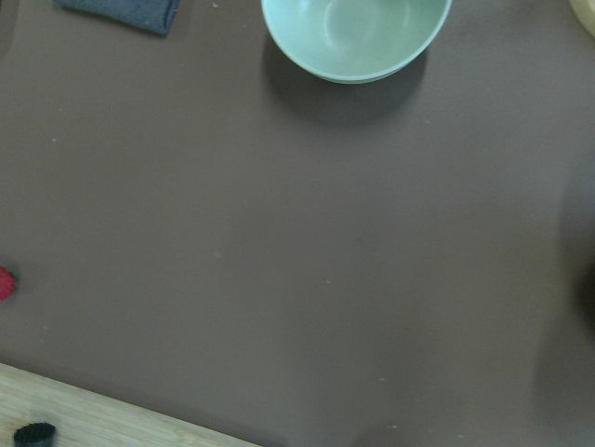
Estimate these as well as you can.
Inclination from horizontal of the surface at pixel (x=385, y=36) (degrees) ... 15
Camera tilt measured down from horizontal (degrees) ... 80
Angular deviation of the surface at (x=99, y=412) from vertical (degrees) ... 88
